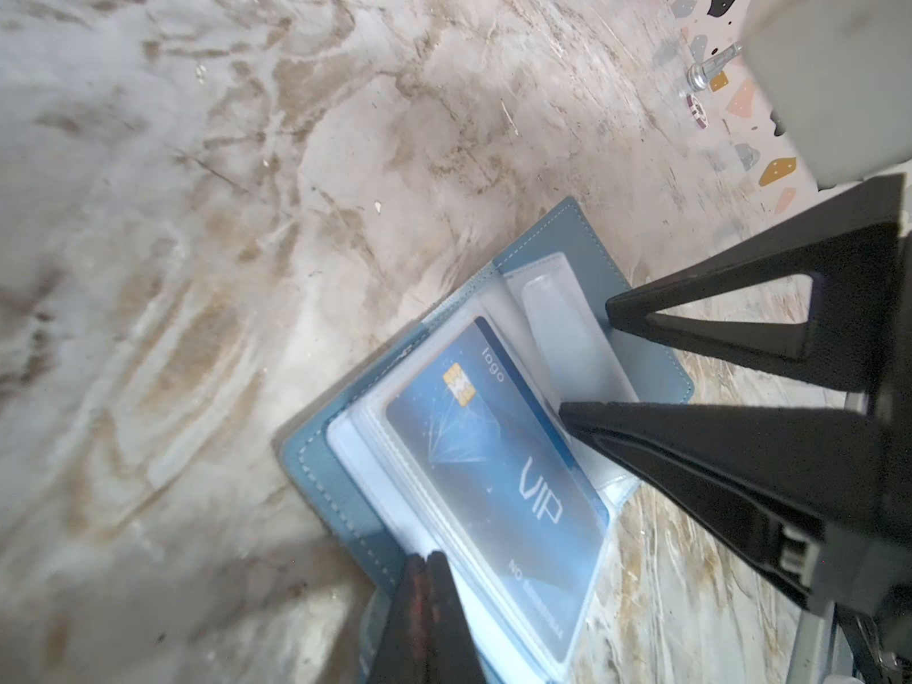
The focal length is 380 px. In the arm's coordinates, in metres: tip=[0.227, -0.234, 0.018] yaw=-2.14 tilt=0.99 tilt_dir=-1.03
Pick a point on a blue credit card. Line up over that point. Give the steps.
Blue credit card: pixel (471, 423)
Going straight down, the gripper lands at: (411, 570)
Gap right in the picture ≈ 0.012 m
Gap up in the picture ≈ 0.035 m
Picture right, in the arm's axes = (cos(yaw), sin(yaw)) = (cos(-2.14), sin(-2.14)) = (-0.539, -0.842)
Picture up, in the arm's axes = (-sin(yaw), cos(yaw)) = (0.842, -0.539)
Move = gap right × picture right + gap up × picture up = 0.012 × (-0.539, -0.842) + 0.035 × (0.842, -0.539) = (0.023, -0.029) m
New position = tip + move = (0.227, -0.234) + (0.023, -0.029) = (0.250, -0.263) m
Distance to move = √(0.023² + (-0.029)²) = 0.037 m
Lined up before the move (within 0.02 m)? 0.037 ≥ 0.02, so no
